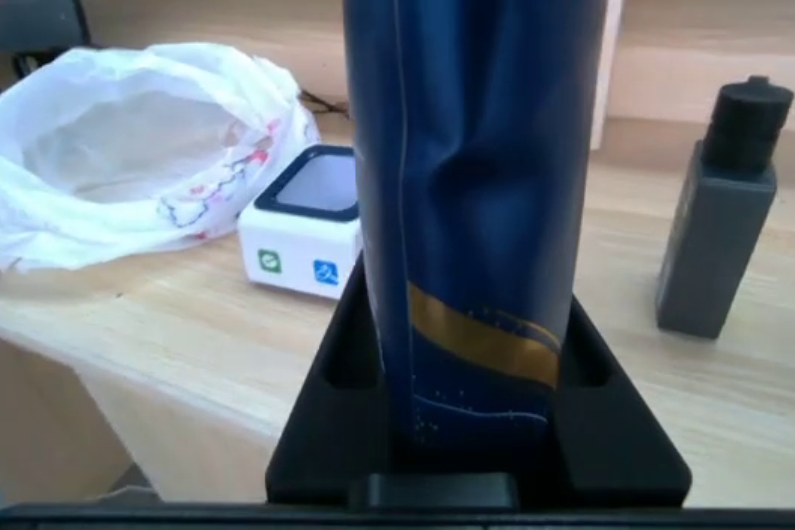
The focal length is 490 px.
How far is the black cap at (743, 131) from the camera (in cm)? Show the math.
Actual size ≈ 4.8 cm
Edge pixels: (731, 169), (762, 77)
Size in the image = √((762 - 731)² + (169 - 77)²) = 97 px
Depth = focal length × actual size / size in the image = 490 × 4.8 / 97 = 24.2 cm
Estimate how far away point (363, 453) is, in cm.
6.9
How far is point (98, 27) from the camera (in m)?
0.86
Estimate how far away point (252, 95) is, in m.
0.57
